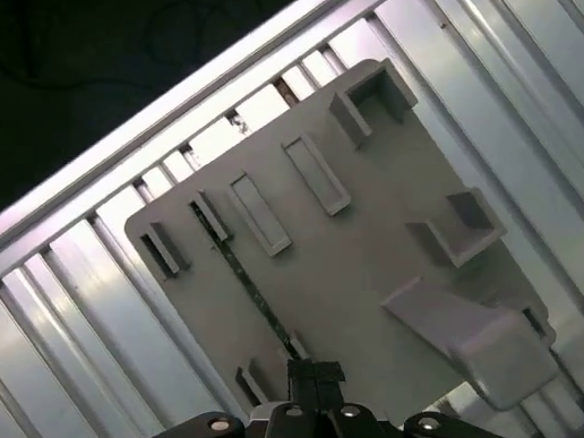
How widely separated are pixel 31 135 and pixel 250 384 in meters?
1.107

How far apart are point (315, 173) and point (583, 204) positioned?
0.191 metres

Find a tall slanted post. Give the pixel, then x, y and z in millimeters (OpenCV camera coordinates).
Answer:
(467, 329), at (68, 43, 175)

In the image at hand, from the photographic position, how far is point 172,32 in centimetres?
113.0

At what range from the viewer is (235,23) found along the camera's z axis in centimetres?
113.7

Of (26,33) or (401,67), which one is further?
(26,33)

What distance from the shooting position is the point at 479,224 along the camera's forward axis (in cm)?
28.2

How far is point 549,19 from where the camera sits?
31.3cm

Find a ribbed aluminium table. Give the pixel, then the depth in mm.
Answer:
(95, 303), 307 mm

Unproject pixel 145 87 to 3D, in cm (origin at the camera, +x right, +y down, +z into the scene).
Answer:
(-37.4, -33.5, 112.8)

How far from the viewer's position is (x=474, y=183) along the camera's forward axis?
0.311 m

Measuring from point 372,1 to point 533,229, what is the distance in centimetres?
19.4

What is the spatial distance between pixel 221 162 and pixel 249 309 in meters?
0.100

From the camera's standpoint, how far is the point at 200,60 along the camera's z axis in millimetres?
1135

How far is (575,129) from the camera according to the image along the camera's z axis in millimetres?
313

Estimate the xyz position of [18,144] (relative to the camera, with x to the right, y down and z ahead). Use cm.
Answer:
(-70.0, -19.1, 112.3)

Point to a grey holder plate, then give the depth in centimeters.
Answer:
(377, 235), 30.2 centimeters

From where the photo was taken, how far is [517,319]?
16.6 centimetres

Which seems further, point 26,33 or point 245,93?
point 26,33

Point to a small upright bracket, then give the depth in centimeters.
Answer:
(209, 219), 27.8 centimeters

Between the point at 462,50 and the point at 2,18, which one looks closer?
the point at 462,50
